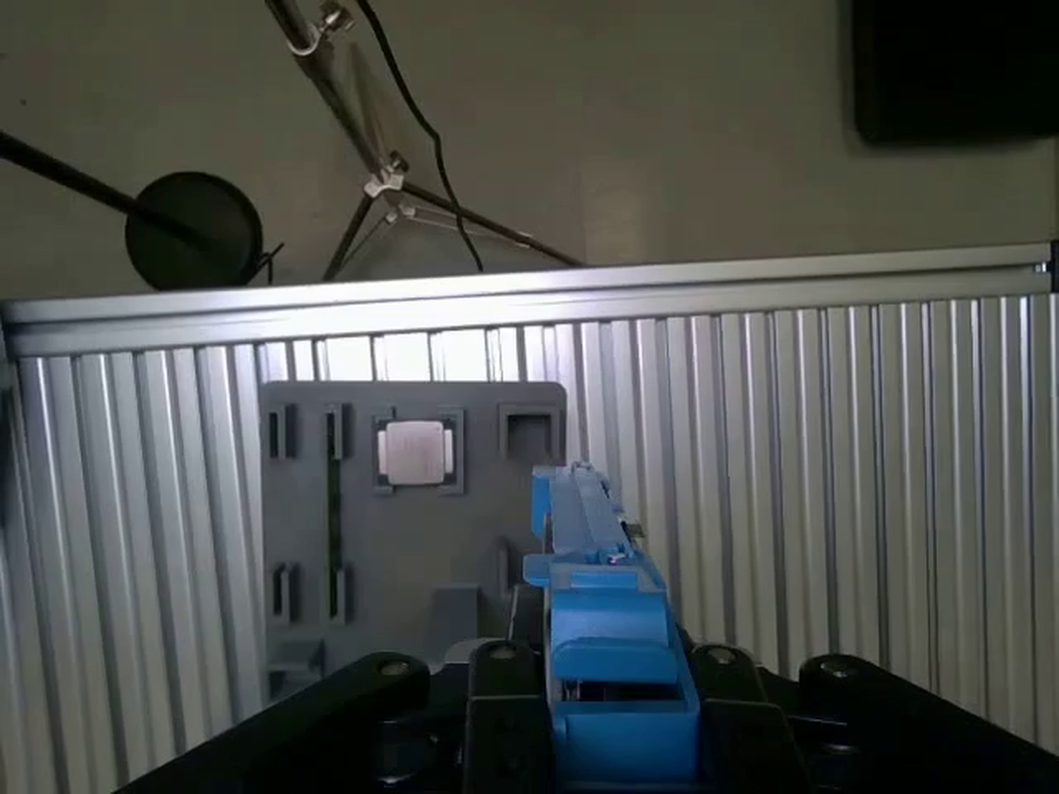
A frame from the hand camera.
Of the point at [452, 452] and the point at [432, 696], the point at [452, 452] is lower.
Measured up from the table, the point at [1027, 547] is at 0.000 m.
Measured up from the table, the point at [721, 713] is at 0.370 m.
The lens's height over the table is 0.459 m.
